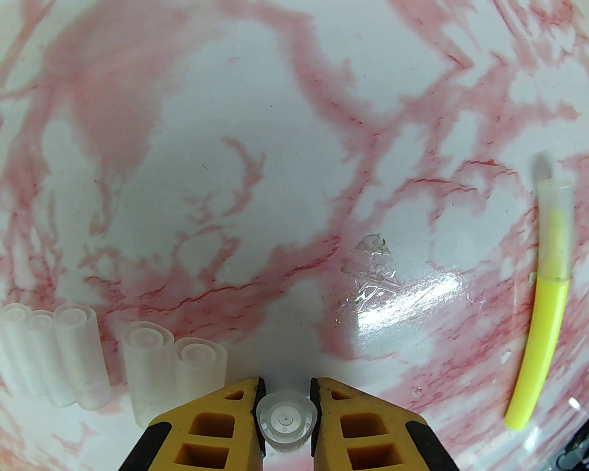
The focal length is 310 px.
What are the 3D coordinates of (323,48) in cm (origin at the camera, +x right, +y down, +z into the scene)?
(0.9, -4.8, 6.7)

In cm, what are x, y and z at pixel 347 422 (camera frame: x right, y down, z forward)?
(1.6, 4.8, 6.9)

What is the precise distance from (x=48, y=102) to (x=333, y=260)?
98 mm

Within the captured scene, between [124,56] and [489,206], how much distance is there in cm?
11.5

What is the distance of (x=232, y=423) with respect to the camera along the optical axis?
2.70 inches

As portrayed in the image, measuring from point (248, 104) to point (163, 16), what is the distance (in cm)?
3.7

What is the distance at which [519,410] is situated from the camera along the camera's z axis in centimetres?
9.9

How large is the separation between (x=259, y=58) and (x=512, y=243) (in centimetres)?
9.7

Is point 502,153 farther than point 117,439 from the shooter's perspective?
No

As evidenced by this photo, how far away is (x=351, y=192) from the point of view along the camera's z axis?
0.077 m

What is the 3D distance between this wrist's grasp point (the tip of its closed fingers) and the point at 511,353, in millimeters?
102

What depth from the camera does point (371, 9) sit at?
0.064 m

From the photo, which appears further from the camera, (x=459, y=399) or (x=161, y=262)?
(x=459, y=399)

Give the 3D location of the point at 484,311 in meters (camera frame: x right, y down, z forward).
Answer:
(0.070, 0.026, 0.091)

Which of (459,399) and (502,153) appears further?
(459,399)

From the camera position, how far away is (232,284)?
0.269 feet

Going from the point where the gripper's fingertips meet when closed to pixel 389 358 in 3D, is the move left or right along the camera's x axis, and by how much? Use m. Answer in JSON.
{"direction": "right", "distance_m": 0.039}

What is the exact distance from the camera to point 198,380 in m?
0.088

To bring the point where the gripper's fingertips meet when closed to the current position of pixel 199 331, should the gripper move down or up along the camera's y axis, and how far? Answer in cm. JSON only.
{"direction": "up", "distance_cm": 1.8}

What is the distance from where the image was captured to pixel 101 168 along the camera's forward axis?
71 millimetres

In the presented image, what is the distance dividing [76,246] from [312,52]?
85mm

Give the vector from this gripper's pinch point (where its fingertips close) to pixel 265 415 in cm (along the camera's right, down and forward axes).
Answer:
(0.0, -0.1, -2.2)

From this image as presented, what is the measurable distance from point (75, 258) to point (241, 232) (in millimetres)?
53

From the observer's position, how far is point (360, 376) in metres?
0.093

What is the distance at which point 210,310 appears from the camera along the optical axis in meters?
0.084
